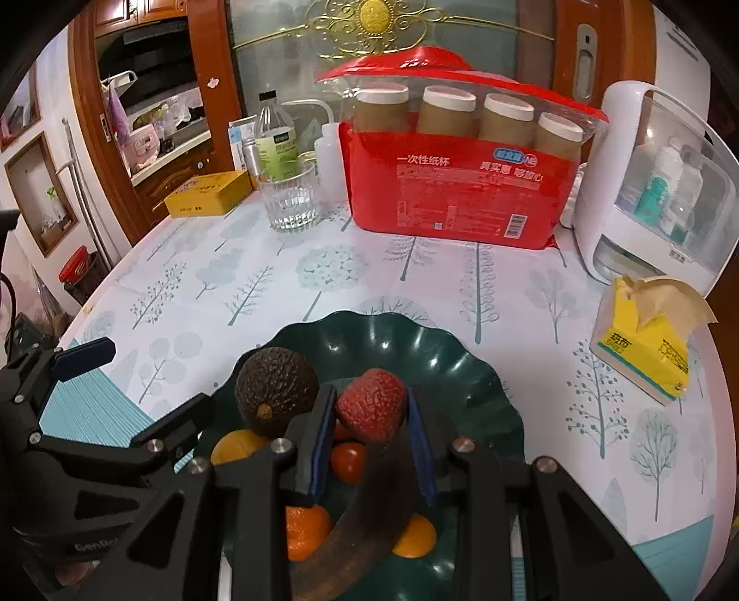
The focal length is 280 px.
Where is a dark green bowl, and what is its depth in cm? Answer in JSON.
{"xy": [430, 347], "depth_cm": 22.5}
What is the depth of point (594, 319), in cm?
25.7
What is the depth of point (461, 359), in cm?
21.4
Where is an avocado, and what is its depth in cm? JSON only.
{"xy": [276, 391], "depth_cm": 16.0}
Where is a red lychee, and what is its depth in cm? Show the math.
Pixel: (372, 405)
Opposite edges: (348, 432), (400, 380)
Apparent size = sqrt((400 - 348)^2 + (432 - 380)^2) = 74 px
Physical size ≈ 3.0 cm
Distance = focal length * physical size / apparent size = 280 * 3.0 / 74 = 11.4 cm
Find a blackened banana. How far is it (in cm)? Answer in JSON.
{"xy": [370, 518], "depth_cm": 11.9}
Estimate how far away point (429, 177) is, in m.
0.28
